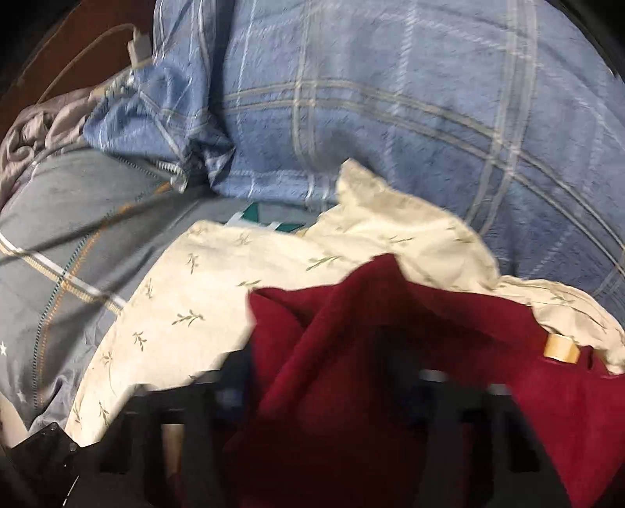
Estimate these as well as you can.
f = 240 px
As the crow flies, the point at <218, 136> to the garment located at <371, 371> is 245 mm.
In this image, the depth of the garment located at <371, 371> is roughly 94 mm.
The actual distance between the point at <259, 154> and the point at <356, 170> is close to 102 mm.
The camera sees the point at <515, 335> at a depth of 103 mm.
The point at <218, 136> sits 207 mm from the camera.
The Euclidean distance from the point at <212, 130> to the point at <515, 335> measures 302 mm.
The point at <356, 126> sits 143 mm from the camera.
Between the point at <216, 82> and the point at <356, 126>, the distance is 158 mm.
